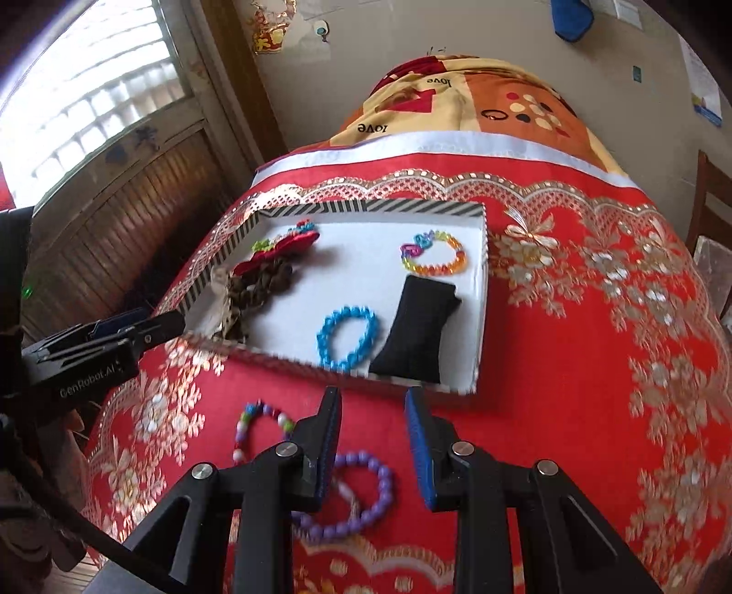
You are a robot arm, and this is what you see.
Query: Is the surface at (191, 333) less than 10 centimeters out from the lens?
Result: Nope
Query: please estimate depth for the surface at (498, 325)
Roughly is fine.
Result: Approx. 0.23 meters
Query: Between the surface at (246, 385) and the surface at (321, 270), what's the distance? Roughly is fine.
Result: Approx. 0.15 meters
